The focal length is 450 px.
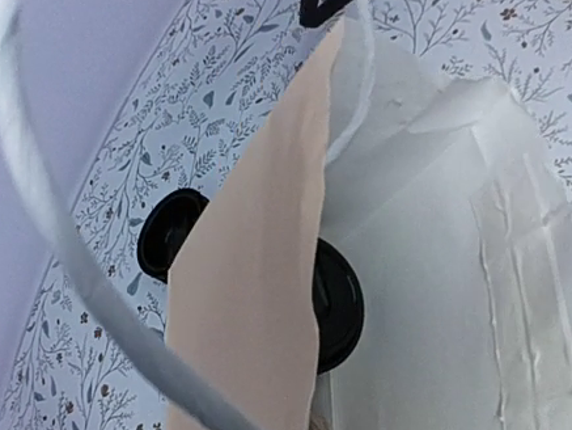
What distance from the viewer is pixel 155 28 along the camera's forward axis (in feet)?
2.44

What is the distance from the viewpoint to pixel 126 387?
0.45 m

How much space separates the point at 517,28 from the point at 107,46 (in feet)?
2.01

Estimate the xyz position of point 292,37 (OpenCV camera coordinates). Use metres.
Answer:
(0.007, -0.230, 0.549)

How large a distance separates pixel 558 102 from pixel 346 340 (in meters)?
0.29

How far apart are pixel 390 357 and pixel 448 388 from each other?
0.05m

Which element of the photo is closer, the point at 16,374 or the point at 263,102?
the point at 263,102

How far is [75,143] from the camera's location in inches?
25.97

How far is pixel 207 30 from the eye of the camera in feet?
2.17

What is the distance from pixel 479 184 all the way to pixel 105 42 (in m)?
0.63

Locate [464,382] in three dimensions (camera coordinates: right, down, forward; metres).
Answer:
(0.127, 0.118, 0.285)

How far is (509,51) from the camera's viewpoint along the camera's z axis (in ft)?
1.27

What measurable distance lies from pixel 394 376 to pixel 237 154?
0.30m

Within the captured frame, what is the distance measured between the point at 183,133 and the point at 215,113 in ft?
0.17

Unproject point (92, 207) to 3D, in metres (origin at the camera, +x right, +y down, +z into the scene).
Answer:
(-0.284, -0.013, 0.613)

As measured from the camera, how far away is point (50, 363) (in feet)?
1.74

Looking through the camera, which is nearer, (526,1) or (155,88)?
(526,1)

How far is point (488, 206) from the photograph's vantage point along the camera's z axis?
1.054 feet

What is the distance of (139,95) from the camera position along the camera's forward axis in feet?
2.22

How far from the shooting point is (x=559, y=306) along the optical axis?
0.28 metres

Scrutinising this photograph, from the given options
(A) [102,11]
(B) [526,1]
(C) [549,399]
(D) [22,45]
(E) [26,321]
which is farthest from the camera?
(A) [102,11]

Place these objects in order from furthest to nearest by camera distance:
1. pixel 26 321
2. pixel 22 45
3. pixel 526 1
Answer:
pixel 26 321
pixel 22 45
pixel 526 1

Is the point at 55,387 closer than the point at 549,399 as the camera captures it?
No
